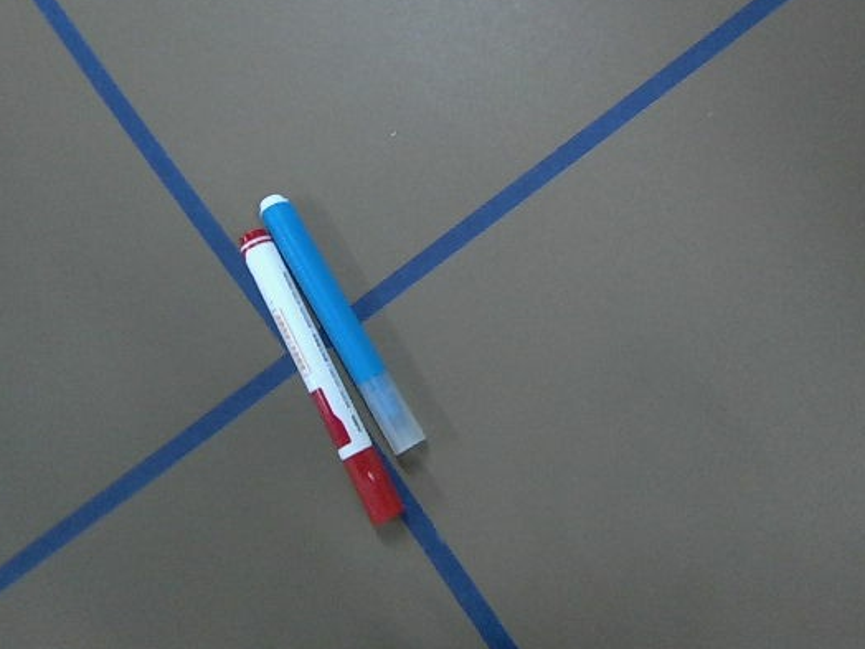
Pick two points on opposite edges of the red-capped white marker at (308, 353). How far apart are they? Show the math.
Actual size ~ 14.2 cm
Edges: (249, 232), (390, 519)
Size in the image = sqrt((390 - 249)**2 + (519 - 232)**2) = 320 px
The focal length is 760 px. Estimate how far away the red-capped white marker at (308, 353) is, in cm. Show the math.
Depth = focal length * actual size / size in the image = 760 * 14.2 / 320 = 33.7 cm
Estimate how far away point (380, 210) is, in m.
0.359
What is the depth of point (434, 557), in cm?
33.0
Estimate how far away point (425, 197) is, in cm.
35.8
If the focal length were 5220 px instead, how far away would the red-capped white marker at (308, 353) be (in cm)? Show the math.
Depth = focal length * actual size / size in the image = 5220 * 14.2 / 320 = 231.6 cm
